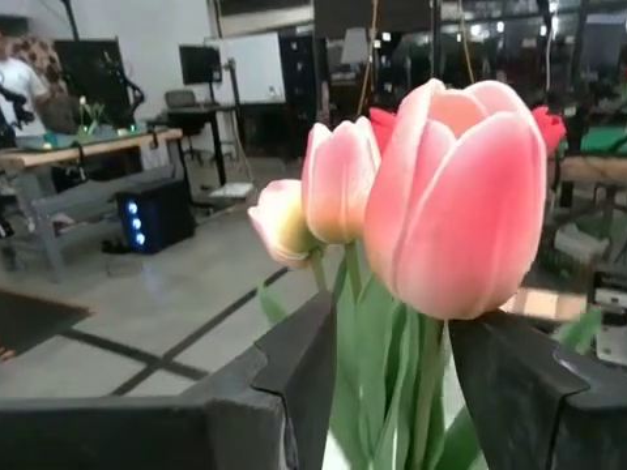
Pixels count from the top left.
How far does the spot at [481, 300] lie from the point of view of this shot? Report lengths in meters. 0.081 m.
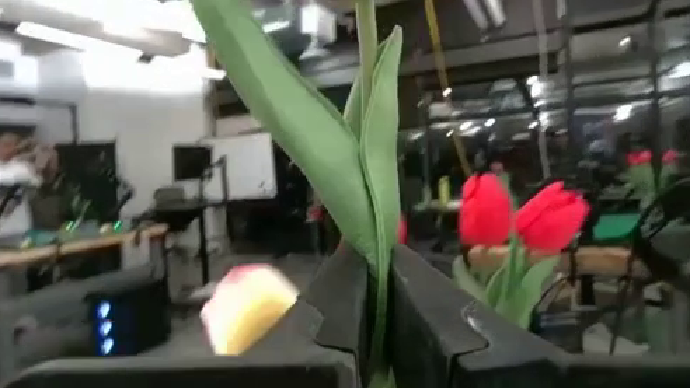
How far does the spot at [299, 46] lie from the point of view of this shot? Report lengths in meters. 4.794 m.
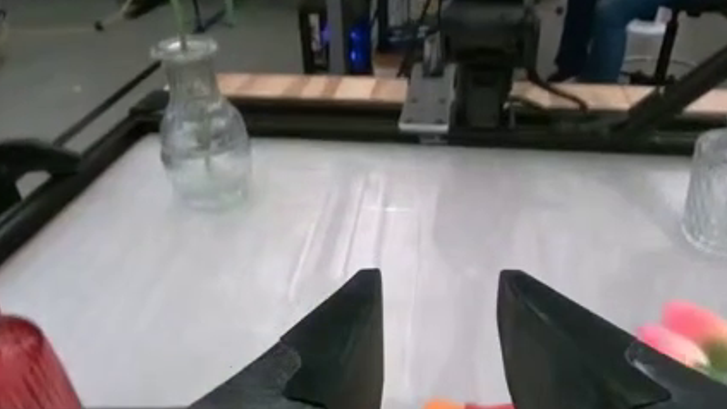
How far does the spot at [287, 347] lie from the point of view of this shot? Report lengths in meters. 0.073 m.
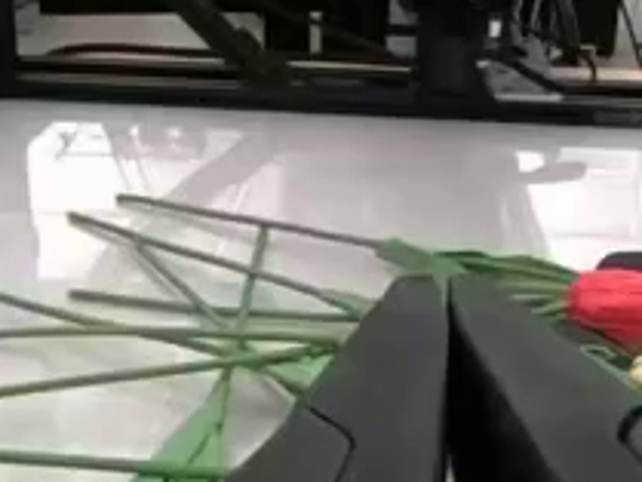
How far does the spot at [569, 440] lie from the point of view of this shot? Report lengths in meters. 0.070 m.
